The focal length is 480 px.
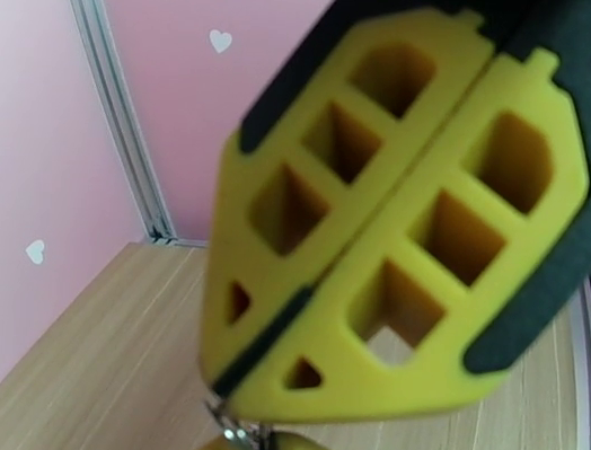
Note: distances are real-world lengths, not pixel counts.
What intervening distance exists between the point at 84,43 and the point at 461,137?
0.781m

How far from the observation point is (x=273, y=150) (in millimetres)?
67

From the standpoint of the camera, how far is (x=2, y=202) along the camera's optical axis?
1.847 feet

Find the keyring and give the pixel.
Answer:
(235, 424)

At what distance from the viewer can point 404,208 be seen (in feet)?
0.187

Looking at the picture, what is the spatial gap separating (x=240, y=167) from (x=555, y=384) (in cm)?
46.8

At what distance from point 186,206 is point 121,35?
32.5 cm

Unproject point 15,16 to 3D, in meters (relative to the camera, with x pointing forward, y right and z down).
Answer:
(0.547, -0.404, -0.307)

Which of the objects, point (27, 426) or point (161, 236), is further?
point (161, 236)

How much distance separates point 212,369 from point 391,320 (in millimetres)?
28

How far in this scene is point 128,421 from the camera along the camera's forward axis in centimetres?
46.7

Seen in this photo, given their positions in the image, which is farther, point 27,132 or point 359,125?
point 27,132

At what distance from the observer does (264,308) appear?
6.3 centimetres

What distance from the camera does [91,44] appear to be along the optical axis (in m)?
0.683

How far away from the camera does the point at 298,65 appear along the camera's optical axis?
6.8cm

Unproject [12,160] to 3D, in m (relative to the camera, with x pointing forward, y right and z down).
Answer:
(0.578, -0.398, -0.091)

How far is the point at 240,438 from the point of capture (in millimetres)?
78

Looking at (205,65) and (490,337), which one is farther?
(205,65)
